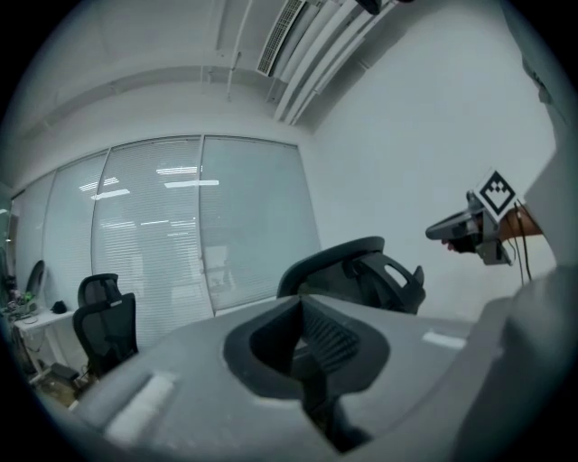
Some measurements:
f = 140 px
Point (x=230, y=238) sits 103.2 centimetres from the camera.
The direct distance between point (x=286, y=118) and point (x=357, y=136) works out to 93.8 centimetres.
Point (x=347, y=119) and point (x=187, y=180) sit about 164.8 centimetres from each other.
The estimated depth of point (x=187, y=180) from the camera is 94.2 centimetres.
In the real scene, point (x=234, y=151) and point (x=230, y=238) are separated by 86.8 centimetres, point to point.
